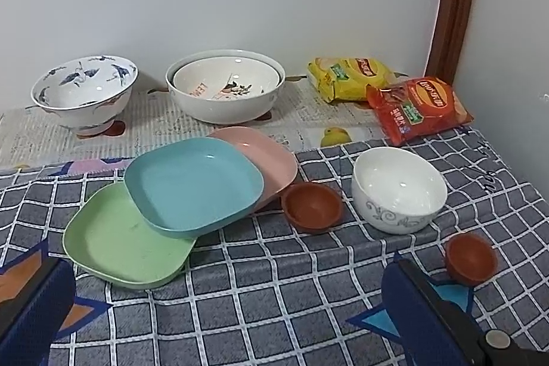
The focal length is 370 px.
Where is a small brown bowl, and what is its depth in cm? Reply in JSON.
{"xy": [313, 206], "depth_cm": 43.7}
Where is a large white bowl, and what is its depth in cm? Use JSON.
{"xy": [399, 190], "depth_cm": 43.9}
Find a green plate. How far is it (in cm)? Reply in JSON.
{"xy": [108, 238], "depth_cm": 40.1}
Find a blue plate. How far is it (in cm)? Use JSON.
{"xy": [191, 188], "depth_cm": 43.1}
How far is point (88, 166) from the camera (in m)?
0.489
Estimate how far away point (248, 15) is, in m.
0.653
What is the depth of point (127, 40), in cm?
63.1
